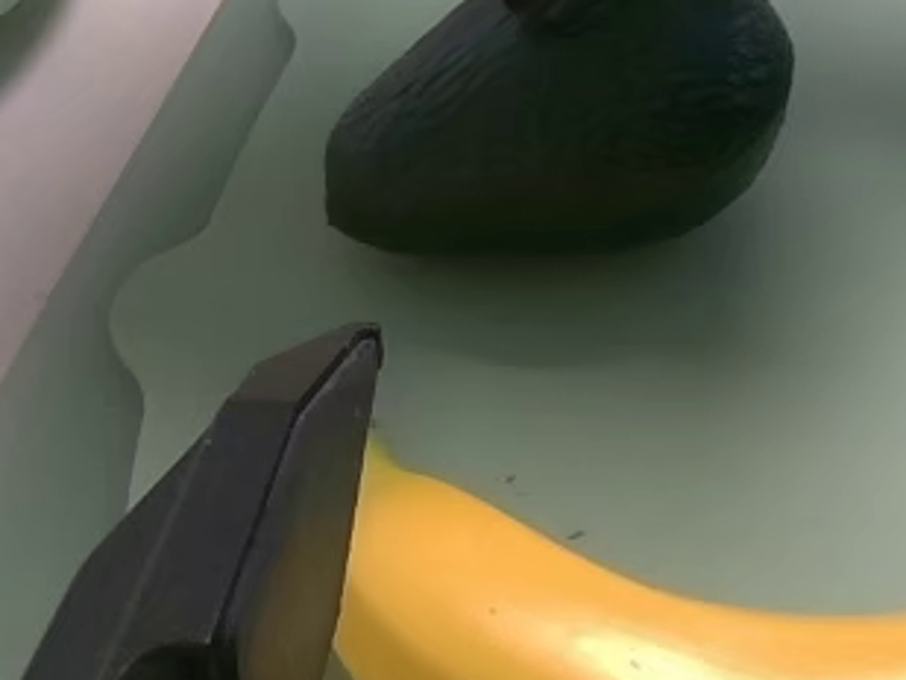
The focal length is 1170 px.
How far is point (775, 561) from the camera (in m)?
0.212
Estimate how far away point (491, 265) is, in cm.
24.7
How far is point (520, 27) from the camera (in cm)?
21.1
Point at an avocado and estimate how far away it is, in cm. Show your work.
Position in the image: (593, 121)
Opposite edges: (356, 96), (787, 96)
Size in the image = 787 - 356 = 431 px
True size ~ 8.4 cm
Distance from the camera = focal length * true size / size in the image = 1170 * 8.4 / 431 = 22.8 cm
